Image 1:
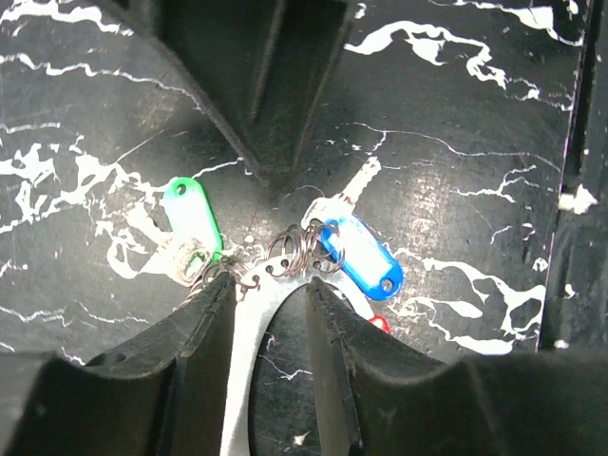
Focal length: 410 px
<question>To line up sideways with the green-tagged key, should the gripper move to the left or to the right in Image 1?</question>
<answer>left</answer>
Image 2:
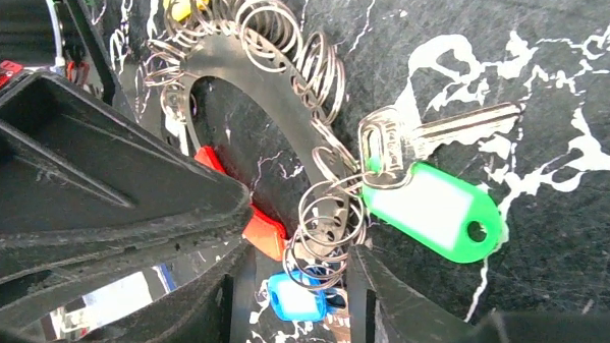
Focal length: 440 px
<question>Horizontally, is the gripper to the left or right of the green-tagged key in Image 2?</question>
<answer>left</answer>
